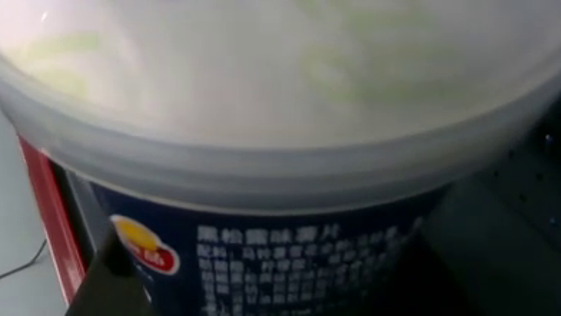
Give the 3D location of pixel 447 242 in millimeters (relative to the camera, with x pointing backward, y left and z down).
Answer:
(-364, -119, 61)

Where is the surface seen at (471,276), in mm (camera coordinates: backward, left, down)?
(-349, -130, 82)

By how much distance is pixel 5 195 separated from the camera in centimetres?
124.9

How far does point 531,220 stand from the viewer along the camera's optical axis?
37.0cm

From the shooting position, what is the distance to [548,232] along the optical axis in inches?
14.27

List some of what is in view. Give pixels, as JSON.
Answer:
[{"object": "chip tub", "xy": [255, 269]}]

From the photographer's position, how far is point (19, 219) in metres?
1.211

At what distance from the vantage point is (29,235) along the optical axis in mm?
1189

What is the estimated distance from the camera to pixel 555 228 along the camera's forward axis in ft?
1.181

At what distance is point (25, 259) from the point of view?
114.8 centimetres

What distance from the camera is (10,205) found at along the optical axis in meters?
1.234
